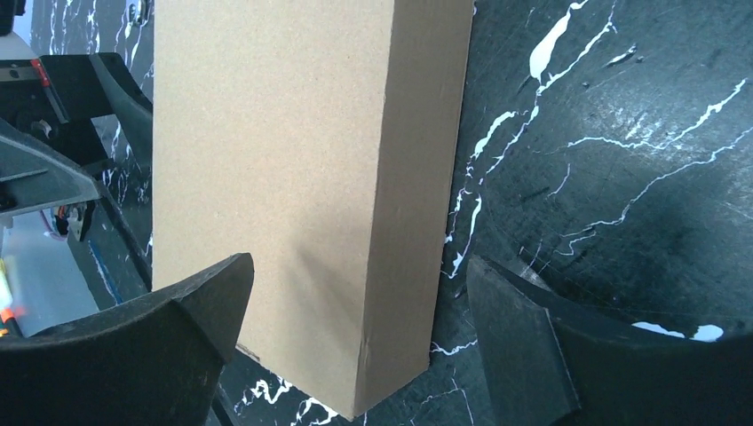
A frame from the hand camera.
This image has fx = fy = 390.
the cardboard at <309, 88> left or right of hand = left
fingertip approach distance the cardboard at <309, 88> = 0.061 m
